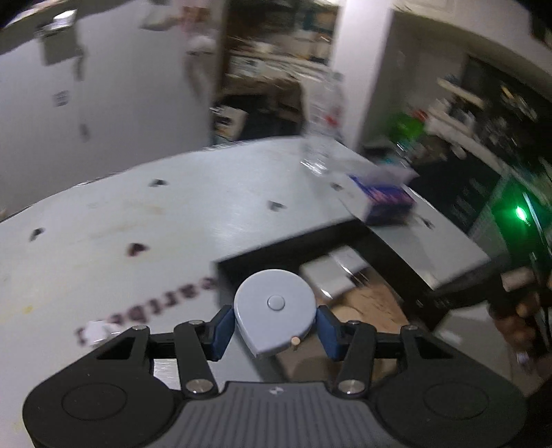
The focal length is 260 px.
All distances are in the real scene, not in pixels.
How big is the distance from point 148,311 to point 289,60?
7.912ft

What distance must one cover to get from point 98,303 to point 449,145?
1747 millimetres

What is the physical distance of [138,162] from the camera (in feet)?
3.22

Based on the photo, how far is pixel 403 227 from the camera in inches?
17.84

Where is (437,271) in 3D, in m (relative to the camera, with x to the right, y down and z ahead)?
(0.280, 0.033, 0.381)

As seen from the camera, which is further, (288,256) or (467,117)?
(467,117)

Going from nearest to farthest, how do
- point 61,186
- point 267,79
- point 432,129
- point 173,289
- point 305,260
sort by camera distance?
point 173,289
point 305,260
point 61,186
point 267,79
point 432,129

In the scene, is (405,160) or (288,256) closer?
(288,256)

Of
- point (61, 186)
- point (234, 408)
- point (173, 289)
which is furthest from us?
point (61, 186)

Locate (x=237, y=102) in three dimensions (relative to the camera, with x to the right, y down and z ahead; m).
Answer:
(-0.167, -0.665, 1.003)

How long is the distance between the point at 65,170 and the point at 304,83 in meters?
1.90

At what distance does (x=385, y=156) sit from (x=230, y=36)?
98.03 inches

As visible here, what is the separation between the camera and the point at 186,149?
109.4 cm

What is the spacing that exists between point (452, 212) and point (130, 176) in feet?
5.47

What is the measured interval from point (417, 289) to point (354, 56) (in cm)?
183.5

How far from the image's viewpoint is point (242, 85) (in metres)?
0.95

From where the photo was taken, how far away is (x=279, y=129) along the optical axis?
1.19 meters

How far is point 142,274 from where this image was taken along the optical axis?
0.30 meters

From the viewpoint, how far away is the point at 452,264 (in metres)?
0.40

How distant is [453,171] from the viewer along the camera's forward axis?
49.34 inches

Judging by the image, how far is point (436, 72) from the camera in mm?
1327

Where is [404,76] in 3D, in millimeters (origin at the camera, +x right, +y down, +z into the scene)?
(975, -1322, 1428)

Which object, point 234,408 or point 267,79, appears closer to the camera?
point 234,408
